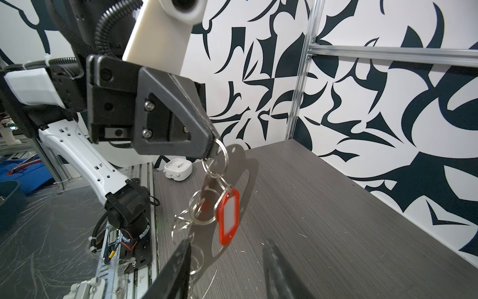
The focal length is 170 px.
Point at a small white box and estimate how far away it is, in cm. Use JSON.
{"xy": [178, 168], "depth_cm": 62.6}
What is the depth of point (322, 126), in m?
0.772
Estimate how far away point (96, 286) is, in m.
0.348
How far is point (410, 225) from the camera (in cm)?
49.4
